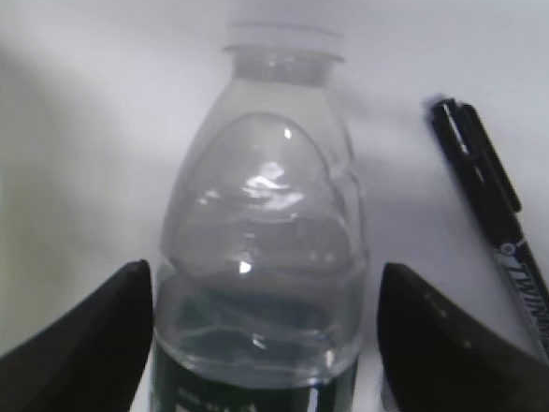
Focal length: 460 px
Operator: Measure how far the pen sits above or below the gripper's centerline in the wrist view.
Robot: Up by 3.3 cm
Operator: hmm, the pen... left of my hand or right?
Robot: Right
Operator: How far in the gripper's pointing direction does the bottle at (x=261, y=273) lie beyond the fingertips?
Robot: Around 3.5 cm
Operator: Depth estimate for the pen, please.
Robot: Around 14.0 cm
